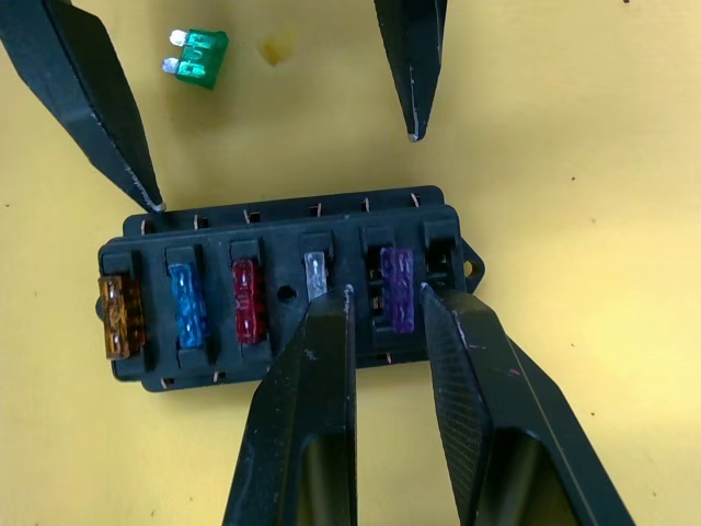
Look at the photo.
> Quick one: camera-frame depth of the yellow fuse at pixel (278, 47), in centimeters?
Roughly 14.1 cm from the viewpoint.
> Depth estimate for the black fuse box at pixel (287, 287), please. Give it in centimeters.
It's about 10.8 cm away.
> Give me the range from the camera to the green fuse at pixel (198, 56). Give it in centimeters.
13.2 cm, roughly.
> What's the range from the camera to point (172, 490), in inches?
It's roughly 4.9 in from the lens.
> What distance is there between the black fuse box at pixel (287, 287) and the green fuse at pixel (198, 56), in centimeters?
Roughly 8.0 cm.
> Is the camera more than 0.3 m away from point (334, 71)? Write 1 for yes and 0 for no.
0
